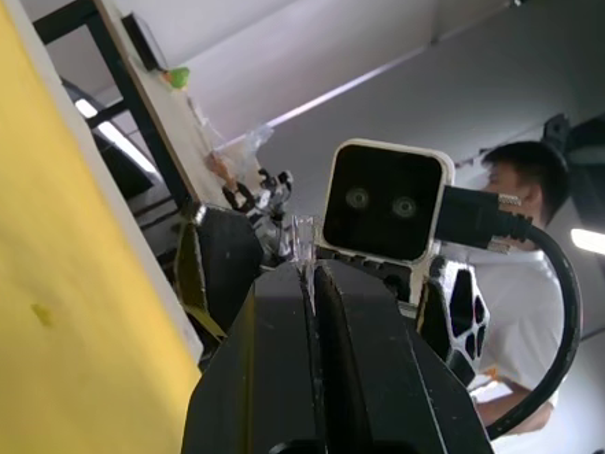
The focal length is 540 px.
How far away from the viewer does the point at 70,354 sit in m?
0.341

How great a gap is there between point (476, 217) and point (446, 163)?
0.075 ft

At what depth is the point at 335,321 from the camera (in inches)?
3.01

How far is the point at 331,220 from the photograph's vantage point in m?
0.217

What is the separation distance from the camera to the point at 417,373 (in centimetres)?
6.7

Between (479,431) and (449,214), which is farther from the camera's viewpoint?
(449,214)

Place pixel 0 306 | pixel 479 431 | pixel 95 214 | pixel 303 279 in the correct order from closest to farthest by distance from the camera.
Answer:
pixel 479 431
pixel 303 279
pixel 0 306
pixel 95 214

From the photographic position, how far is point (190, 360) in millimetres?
603

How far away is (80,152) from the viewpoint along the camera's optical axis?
61.5cm

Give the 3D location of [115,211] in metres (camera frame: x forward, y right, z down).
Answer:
(0.632, -0.224, -0.018)

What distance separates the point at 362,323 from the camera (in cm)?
7.3

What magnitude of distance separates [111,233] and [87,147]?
147mm

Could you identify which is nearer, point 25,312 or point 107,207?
point 25,312

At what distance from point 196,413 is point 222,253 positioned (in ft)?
0.349

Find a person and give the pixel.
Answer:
(522, 264)

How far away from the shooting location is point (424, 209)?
207 millimetres

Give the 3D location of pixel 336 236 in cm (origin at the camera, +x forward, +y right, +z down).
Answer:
(21.6, 1.3, 0.4)

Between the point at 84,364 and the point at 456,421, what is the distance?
0.342 m
